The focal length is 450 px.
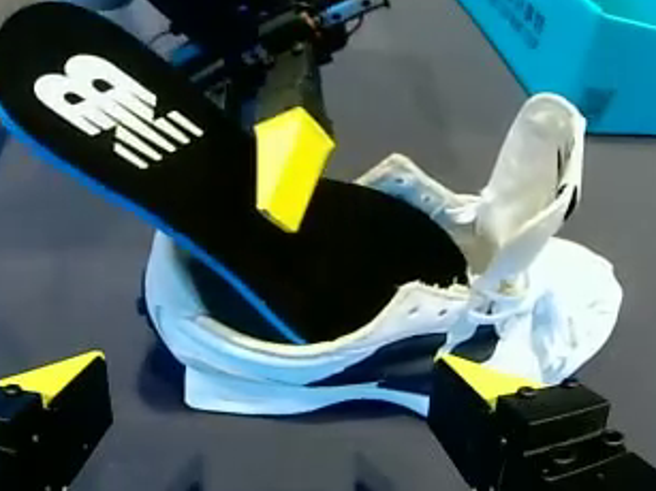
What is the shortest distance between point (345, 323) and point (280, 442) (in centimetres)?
10.6

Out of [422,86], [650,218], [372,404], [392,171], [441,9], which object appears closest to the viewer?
[392,171]

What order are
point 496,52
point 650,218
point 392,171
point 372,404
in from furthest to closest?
1. point 496,52
2. point 650,218
3. point 372,404
4. point 392,171

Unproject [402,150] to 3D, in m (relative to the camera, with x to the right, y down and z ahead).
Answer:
(0.067, -0.083, 0.389)

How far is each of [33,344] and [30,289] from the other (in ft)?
0.156

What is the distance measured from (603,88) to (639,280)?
19.4 centimetres

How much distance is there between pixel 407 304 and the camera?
0.178 metres

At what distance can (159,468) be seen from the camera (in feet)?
0.736

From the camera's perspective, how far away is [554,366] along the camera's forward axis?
226mm

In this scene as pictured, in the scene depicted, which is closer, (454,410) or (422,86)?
(454,410)

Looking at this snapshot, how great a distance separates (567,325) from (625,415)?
119 millimetres

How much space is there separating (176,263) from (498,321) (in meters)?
0.157

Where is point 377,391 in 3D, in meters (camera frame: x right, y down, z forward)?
(0.028, 0.079, 0.235)

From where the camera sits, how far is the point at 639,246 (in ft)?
1.109

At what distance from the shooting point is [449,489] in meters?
0.228

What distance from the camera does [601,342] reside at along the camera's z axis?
244 mm

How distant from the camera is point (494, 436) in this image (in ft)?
0.266

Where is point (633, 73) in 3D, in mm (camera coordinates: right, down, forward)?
(320, -162, 359)

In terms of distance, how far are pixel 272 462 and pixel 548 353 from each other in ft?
0.536

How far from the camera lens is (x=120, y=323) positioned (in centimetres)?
27.6

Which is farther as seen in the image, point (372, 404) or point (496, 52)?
point (496, 52)

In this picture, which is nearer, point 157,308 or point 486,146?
point 157,308

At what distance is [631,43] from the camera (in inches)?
12.98
